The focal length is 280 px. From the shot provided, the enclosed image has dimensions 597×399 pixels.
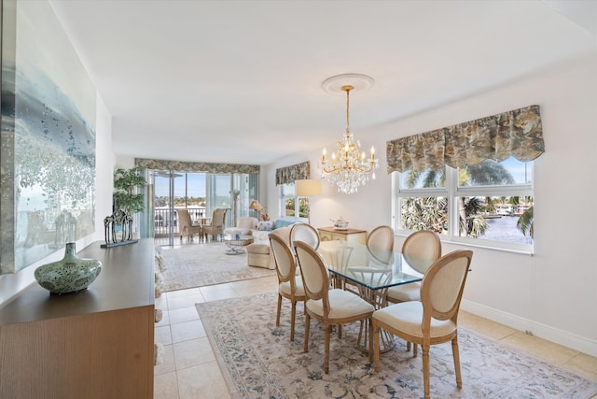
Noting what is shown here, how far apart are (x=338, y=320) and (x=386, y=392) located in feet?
1.77

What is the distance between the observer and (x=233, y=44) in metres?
2.03

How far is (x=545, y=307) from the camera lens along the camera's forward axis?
2.64 metres

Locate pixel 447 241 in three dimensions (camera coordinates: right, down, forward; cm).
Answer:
(187, 53, 353)

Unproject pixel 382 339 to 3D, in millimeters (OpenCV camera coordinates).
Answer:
(755, 1252, 2512)

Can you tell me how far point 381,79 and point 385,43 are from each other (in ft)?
2.09

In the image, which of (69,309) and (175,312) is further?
(175,312)

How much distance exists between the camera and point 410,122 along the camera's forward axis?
3.93 metres

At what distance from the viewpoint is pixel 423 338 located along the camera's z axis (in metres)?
1.81

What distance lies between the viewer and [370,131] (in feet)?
15.3

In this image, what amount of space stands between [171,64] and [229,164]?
6.43 meters

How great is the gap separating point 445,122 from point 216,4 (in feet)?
9.72

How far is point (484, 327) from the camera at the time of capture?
2873mm

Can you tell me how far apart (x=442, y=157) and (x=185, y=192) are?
728 centimetres

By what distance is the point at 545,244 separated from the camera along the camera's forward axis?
265 centimetres

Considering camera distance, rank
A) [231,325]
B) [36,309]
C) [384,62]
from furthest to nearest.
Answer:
[231,325], [384,62], [36,309]

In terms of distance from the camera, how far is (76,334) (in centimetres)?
107

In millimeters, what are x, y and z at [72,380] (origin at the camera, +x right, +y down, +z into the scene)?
(-855, 684, 1061)

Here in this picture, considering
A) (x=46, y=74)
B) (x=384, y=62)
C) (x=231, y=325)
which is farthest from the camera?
(x=231, y=325)

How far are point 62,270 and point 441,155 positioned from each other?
3704 millimetres

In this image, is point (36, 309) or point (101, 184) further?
point (101, 184)

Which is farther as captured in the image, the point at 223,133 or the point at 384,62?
the point at 223,133

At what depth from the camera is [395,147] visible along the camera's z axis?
13.5 ft
